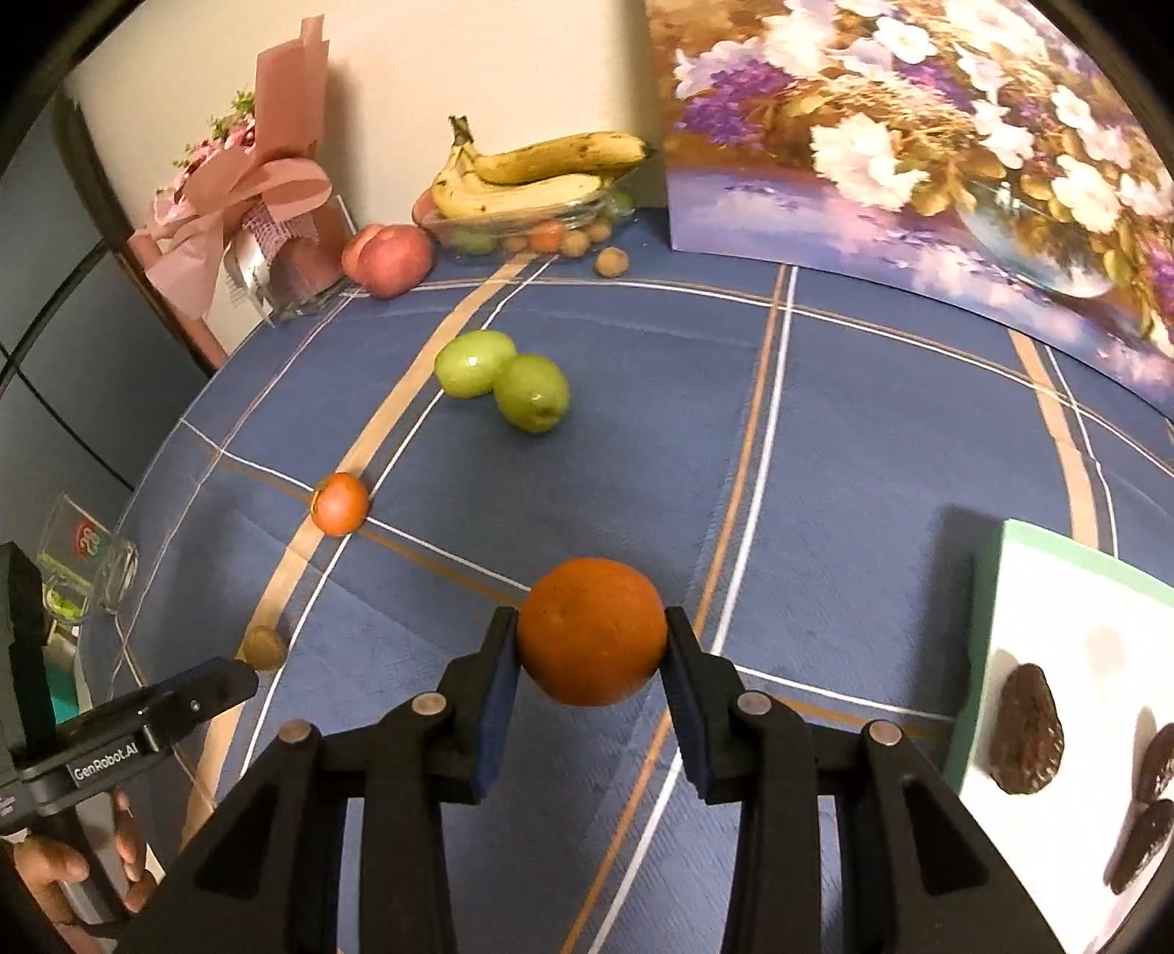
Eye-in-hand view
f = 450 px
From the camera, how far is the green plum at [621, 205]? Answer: It's roughly 32.5 cm from the lens.
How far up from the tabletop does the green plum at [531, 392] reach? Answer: It stands 2.9 cm high.
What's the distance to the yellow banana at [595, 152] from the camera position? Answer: I'd estimate 28.3 cm.
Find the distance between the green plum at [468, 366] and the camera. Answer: 24.8 cm.
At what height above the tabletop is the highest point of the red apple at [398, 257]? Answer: Its top is 5.4 cm up.
